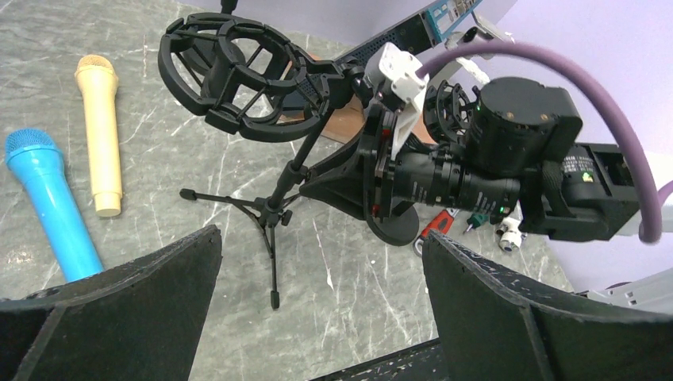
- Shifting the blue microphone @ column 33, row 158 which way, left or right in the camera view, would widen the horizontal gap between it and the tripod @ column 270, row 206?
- left
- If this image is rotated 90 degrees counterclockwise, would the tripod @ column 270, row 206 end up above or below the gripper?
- below
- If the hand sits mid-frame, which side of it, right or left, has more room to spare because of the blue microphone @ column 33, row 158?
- right
